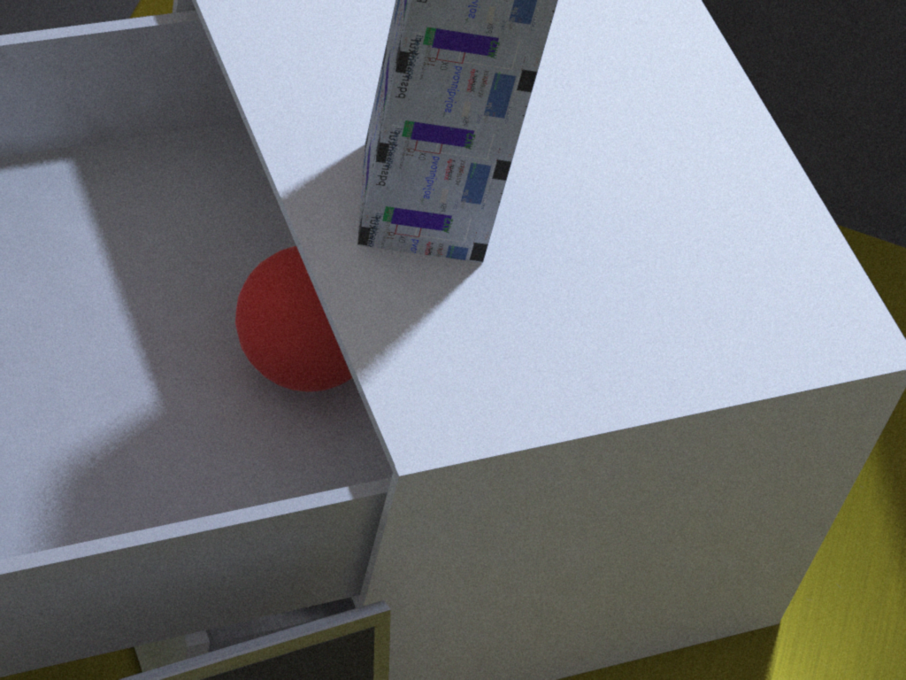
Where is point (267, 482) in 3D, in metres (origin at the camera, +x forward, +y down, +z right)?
(1.257, 0.078, -0.101)

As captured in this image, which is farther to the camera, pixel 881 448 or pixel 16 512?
pixel 881 448

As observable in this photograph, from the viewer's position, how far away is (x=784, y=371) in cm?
120.9

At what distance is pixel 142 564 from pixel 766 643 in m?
0.458

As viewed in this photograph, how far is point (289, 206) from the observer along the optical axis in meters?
1.221

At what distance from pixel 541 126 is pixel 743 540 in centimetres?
26.3

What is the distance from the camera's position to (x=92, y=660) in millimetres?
1324

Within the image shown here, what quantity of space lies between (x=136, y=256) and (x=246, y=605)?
252mm

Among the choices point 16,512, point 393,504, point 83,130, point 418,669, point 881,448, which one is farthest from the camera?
point 881,448

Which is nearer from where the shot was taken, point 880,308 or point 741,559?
point 880,308

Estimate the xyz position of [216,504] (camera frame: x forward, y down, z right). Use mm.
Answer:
(1242, 89, -128)

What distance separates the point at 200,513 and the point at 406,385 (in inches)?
6.07

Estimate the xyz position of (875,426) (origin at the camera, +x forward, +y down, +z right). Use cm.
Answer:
(126.4, 4.7, 23.2)

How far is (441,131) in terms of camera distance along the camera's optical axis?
1143 millimetres

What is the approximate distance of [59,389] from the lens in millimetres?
1272

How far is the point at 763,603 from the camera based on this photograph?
1393mm

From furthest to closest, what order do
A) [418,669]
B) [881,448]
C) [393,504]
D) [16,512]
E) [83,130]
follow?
1. [881,448]
2. [83,130]
3. [418,669]
4. [16,512]
5. [393,504]

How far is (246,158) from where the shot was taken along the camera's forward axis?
1.405 meters

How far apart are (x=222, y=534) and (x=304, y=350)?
0.155 metres

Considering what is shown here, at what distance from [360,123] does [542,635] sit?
310 mm

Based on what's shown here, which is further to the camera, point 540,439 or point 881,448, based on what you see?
point 881,448

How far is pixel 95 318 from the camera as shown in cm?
130.8

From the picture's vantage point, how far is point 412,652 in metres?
1.276
